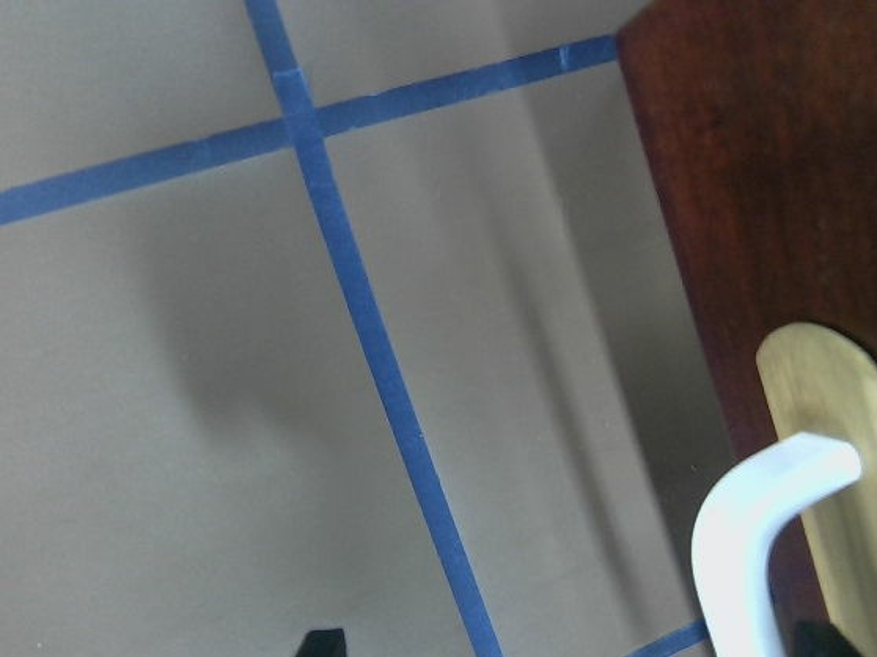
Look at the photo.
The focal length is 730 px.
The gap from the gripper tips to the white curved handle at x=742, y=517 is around 2 in.
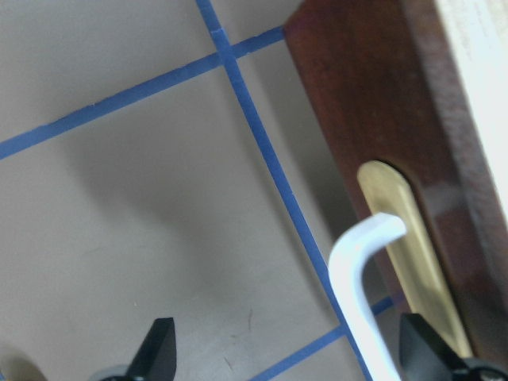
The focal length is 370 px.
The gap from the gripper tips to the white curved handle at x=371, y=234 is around 2 in.
